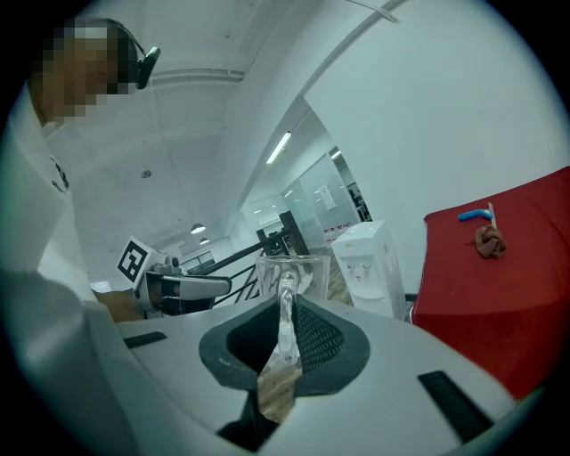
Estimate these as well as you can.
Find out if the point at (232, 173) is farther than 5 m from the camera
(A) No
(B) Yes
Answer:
(A)
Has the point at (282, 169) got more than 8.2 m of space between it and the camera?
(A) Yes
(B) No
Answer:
(B)
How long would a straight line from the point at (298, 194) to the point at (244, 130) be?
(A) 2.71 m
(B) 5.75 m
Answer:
(A)
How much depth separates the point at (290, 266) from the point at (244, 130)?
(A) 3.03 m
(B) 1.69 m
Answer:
(B)
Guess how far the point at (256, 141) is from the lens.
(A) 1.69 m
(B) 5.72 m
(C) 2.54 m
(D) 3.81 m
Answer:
(A)
